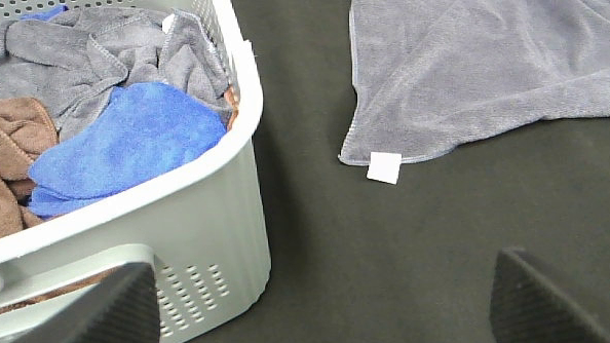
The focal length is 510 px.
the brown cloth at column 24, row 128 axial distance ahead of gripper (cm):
28
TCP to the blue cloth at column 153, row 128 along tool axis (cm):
27
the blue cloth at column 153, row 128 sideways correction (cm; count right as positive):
-12
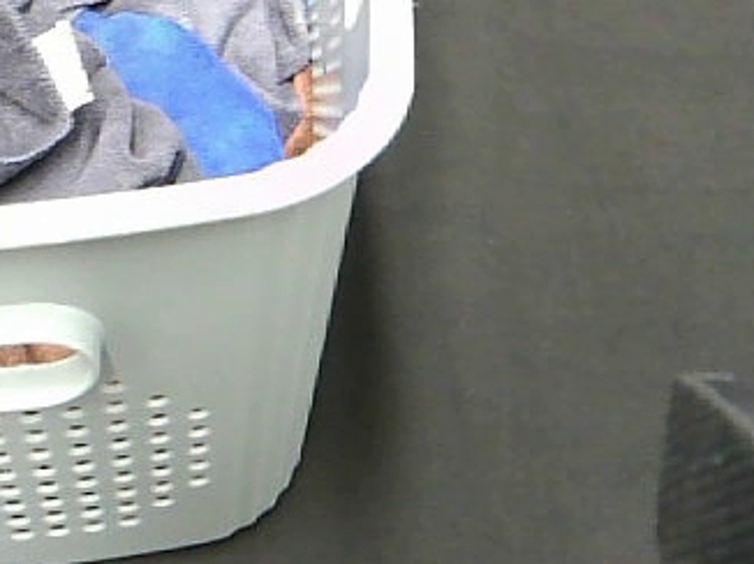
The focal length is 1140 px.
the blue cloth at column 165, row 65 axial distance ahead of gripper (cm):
31
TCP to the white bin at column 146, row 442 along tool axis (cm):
15
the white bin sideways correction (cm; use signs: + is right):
-4
